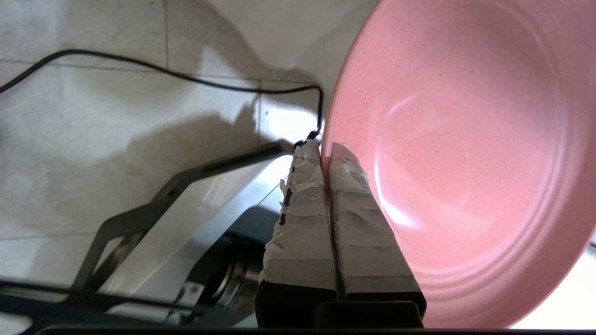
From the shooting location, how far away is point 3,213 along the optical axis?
56.4 cm

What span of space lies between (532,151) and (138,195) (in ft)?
2.141

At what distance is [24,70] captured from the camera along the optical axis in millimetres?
515

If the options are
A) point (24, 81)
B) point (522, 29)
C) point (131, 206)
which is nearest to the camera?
point (522, 29)

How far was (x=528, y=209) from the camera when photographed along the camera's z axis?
0.626ft

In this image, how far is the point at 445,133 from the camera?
0.170 metres

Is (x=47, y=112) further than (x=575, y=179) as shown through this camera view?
Yes

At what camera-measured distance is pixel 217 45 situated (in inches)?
23.33

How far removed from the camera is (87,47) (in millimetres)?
532

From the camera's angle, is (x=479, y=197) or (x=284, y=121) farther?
(x=284, y=121)

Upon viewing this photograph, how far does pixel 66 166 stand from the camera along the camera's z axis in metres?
0.572

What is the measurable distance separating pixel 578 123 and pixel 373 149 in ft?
0.428

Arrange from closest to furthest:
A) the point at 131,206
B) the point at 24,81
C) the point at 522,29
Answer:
the point at 522,29 → the point at 24,81 → the point at 131,206

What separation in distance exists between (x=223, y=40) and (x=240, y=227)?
374 mm

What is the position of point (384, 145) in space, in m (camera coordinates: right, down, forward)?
(0.045, -0.013, 0.160)

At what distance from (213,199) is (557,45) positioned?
391 mm

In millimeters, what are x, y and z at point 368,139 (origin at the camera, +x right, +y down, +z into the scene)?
(35, -16, 154)

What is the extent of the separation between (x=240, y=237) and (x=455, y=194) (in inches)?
13.79

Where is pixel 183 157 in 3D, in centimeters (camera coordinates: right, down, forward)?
(-24.1, -2.9, 63.1)

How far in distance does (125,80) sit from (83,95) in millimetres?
79

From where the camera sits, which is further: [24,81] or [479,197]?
[24,81]

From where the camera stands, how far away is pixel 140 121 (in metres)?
0.588

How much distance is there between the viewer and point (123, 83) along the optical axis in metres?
0.563
